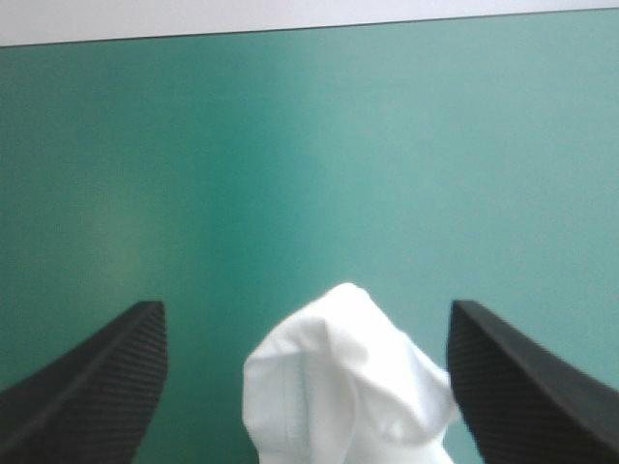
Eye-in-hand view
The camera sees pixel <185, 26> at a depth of 310 millimetres.
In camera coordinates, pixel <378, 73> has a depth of 286 millimetres.
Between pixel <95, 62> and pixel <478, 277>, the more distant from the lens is pixel <95, 62>.
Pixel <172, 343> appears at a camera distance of 217 millimetres.
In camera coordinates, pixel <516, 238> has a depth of 234 millimetres.
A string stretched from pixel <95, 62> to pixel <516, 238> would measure 263 millimetres.
